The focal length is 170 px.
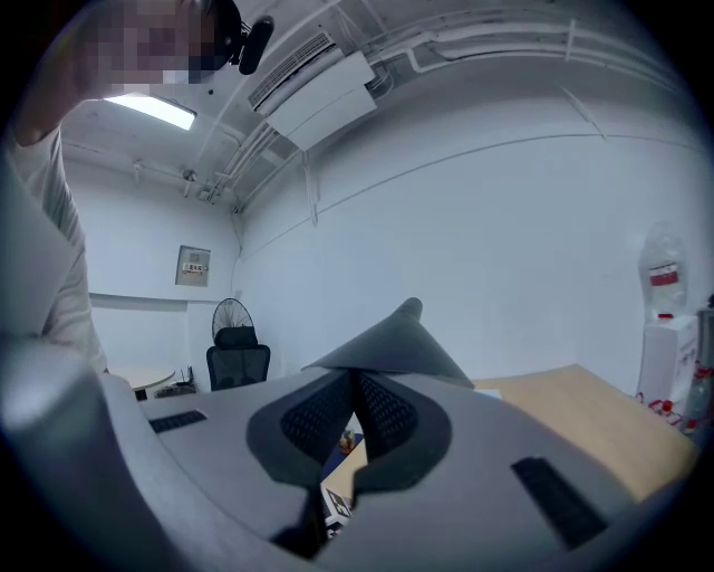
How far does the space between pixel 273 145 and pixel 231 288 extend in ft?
7.058

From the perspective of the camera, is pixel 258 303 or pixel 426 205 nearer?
pixel 426 205

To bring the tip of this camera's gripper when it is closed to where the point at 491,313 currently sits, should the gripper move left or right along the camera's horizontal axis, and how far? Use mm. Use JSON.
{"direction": "right", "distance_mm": 713}

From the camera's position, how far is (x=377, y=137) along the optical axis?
123.3cm

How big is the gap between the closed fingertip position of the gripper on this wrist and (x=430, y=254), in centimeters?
98.4

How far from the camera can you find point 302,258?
5.110ft

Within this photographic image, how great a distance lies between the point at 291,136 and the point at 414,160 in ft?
3.912

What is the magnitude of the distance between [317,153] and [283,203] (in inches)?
28.34

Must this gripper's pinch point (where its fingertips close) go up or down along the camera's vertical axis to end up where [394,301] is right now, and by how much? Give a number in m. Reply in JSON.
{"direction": "down", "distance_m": 0.063}

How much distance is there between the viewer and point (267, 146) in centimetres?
153.2

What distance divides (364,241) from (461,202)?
0.696 meters

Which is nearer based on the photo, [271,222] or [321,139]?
[321,139]

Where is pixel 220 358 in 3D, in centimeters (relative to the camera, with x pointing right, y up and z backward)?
(-108.1, -59.0, -103.5)

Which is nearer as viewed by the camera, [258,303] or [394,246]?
[394,246]

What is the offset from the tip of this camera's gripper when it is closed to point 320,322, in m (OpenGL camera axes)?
(-0.307, -0.277, -1.262)

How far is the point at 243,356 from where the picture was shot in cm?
111.1

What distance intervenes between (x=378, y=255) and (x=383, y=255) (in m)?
0.033

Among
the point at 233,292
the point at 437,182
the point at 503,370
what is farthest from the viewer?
the point at 233,292

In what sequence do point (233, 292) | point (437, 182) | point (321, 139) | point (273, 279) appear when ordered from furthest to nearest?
point (233, 292), point (273, 279), point (321, 139), point (437, 182)

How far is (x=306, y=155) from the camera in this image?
5.218 feet

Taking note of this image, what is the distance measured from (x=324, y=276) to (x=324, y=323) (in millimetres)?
390

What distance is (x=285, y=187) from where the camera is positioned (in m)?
1.881

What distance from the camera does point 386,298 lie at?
3.552 ft

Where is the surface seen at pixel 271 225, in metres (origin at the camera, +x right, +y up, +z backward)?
(-1.104, 0.736, -1.945)

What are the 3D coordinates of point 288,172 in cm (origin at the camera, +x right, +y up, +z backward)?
(-92.2, 145.6, -189.5)

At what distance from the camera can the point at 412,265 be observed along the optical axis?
39.82 inches

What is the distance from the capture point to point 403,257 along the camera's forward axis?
1.045 meters
